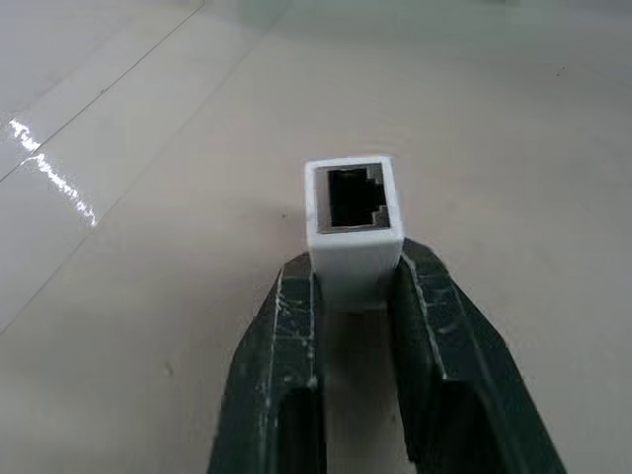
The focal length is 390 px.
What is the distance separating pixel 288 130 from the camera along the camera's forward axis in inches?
5.45

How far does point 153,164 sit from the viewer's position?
13.3cm

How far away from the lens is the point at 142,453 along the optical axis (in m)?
0.08

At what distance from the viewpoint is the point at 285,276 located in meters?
0.08

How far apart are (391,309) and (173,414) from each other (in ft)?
0.18

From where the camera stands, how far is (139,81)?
16.2cm

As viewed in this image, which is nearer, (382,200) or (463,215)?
(382,200)

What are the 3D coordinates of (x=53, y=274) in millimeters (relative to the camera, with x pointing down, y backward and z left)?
(10, -111, 75)

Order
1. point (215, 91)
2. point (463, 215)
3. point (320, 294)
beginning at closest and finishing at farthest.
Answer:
point (320, 294) < point (463, 215) < point (215, 91)

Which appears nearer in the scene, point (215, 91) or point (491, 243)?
point (491, 243)

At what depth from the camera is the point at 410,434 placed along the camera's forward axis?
68 mm

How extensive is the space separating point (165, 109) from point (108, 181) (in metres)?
0.04

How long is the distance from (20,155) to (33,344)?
81 millimetres

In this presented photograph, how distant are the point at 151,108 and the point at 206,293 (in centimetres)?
8.8

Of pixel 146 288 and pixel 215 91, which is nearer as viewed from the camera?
pixel 146 288

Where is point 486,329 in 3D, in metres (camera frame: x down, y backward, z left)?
(0.015, -0.064, -0.028)

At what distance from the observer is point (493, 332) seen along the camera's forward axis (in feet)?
0.21

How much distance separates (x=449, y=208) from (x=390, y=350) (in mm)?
48

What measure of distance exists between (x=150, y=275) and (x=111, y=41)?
0.14 meters

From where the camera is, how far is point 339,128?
0.450 ft

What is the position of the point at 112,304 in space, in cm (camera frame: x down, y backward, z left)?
(1.8, -10.4, 5.5)

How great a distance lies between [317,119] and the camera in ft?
0.46

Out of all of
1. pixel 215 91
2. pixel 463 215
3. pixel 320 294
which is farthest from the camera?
pixel 215 91
